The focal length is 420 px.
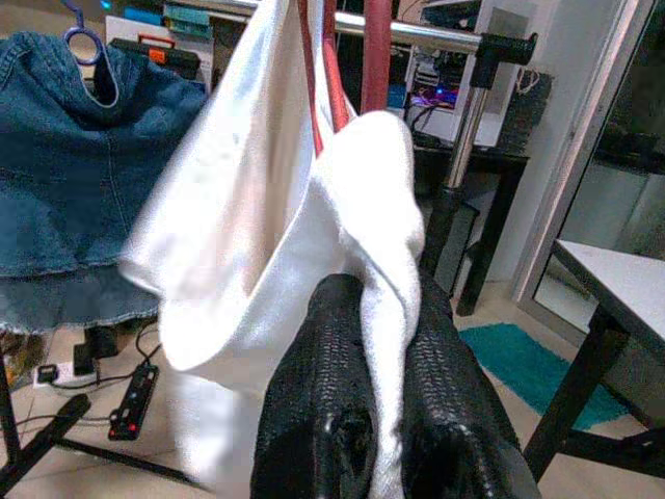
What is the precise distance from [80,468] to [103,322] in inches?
18.86

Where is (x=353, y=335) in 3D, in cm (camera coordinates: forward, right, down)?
(6.5, 0.3, 1.4)

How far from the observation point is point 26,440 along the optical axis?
927 mm

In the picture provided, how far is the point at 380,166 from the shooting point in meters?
0.077

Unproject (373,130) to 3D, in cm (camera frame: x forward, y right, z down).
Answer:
(8.1, 0.8, -2.2)

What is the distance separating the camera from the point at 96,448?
0.936 metres

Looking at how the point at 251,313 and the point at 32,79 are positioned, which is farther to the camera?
the point at 32,79

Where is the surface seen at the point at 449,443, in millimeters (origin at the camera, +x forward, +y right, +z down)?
(55, 15, 26)

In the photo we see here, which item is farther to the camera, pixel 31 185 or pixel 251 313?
pixel 31 185

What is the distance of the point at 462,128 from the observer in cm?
49.3

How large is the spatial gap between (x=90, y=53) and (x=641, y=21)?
164.8 centimetres

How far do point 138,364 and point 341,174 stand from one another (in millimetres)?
1278

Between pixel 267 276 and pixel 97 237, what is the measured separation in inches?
22.88

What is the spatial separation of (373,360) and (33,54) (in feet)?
2.005

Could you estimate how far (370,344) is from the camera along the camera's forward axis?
6.5 cm

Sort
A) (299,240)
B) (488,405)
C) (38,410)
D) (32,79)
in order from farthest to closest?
(38,410) > (32,79) > (299,240) > (488,405)

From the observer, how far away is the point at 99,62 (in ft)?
1.758

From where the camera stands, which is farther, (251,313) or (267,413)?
(251,313)

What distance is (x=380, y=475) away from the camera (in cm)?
6.2

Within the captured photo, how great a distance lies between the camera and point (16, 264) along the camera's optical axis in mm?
531

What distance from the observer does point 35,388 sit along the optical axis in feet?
3.426

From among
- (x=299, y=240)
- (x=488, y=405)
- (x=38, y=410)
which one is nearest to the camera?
(x=488, y=405)

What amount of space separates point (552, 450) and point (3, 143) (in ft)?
2.527
